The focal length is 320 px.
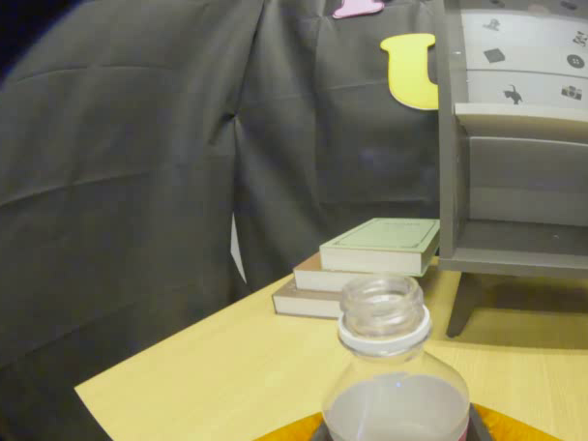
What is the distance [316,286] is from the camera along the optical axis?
54.0 cm

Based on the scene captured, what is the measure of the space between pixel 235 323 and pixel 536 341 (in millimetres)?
500

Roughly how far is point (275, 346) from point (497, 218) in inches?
19.15

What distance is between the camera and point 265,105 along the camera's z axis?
3.405ft

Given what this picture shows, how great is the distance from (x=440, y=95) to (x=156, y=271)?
875 mm

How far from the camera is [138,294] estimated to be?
32.12 inches

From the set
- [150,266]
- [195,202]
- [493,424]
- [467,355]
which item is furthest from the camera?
[195,202]

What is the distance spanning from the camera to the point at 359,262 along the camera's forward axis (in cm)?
50.0

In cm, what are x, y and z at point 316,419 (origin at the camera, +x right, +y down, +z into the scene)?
(0.2, 10.8, 12.2)

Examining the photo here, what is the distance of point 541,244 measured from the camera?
33.8 cm

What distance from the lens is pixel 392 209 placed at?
846 mm

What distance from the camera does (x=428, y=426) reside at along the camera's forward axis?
0.082 m

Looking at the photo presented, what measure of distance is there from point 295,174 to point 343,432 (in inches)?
37.98

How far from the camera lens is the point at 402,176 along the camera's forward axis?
810 millimetres

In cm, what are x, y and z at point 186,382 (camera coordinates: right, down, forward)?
(-17.4, 24.0, 36.6)

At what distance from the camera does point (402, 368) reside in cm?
9.6

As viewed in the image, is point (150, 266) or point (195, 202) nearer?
point (150, 266)

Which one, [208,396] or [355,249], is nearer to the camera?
[208,396]

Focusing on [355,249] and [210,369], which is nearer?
[210,369]

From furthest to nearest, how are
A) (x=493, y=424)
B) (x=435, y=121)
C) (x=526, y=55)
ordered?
1. (x=435, y=121)
2. (x=526, y=55)
3. (x=493, y=424)

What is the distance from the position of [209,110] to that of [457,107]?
902mm

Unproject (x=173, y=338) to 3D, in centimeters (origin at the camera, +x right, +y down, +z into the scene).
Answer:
(-23.8, 22.4, 50.4)

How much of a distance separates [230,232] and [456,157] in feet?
2.898
